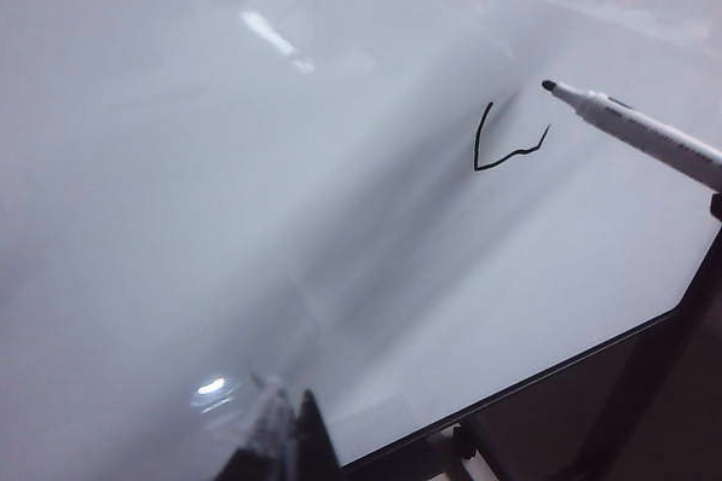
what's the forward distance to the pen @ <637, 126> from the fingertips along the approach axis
about 16.0 centimetres
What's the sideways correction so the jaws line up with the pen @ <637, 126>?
right 13.5 centimetres
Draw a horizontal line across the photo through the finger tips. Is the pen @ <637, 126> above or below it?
above
